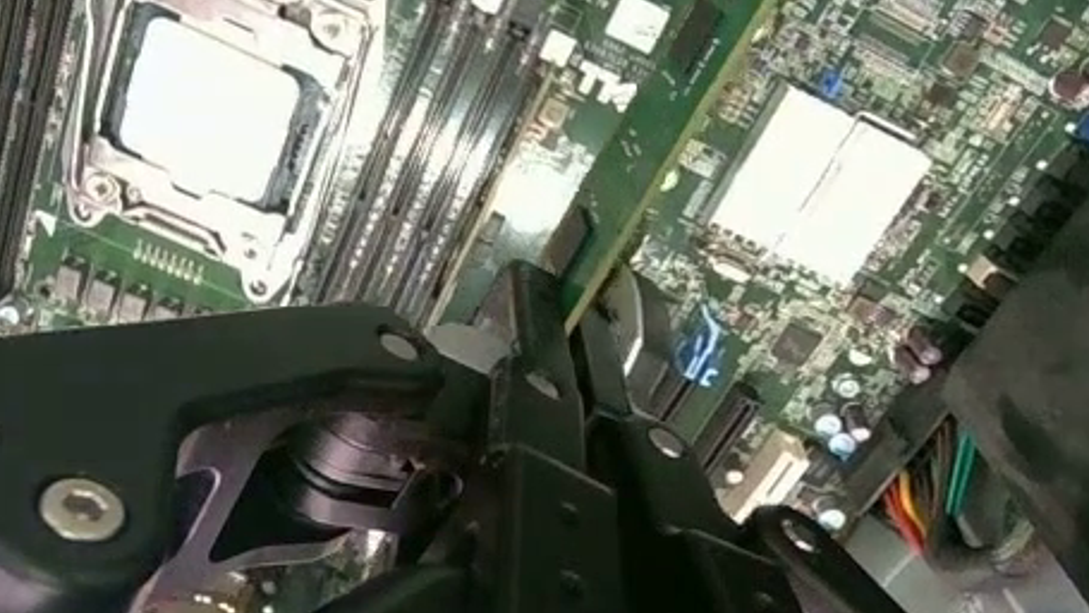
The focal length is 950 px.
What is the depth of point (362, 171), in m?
0.267
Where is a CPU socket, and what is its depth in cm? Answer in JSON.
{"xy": [226, 77], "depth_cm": 25.3}
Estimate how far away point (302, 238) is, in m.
0.278
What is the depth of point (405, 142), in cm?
26.3
